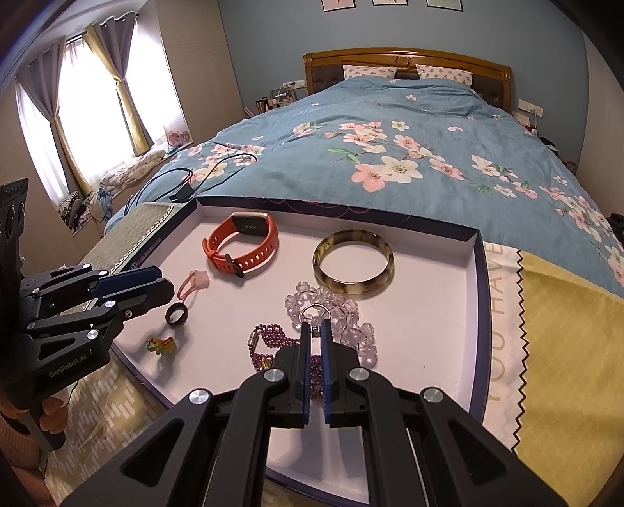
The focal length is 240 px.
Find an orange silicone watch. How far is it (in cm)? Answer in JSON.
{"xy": [243, 222], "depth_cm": 21.7}
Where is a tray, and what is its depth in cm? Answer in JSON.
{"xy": [432, 319], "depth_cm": 14.2}
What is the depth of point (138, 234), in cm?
29.3
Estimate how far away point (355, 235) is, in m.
0.197
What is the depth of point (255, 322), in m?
0.162
